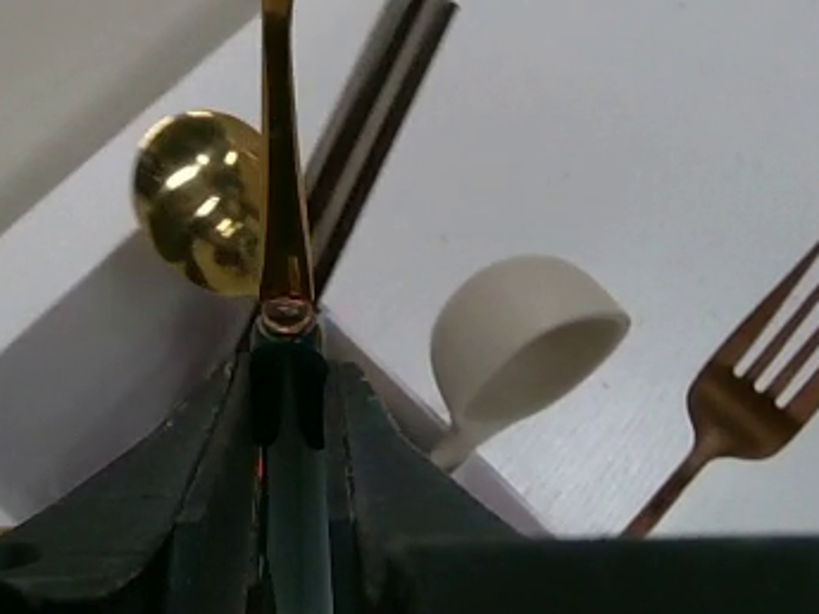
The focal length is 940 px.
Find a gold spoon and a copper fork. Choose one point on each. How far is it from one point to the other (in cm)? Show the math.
Gold spoon: at (198, 182), depth ~ 21.5 cm
Copper fork: at (741, 420), depth ~ 22.7 cm
Gap in the image plane ~ 14.3 cm
Depth gap = 22.7 - 21.5 = 1.2 cm
Straight-line distance = sqrt(gap in the image plane**2 + depth gap**2) = sqrt(14.3**2 + 1.2**2) = 14.4 cm
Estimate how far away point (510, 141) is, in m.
0.415
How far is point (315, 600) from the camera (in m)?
0.131
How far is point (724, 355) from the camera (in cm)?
23.6
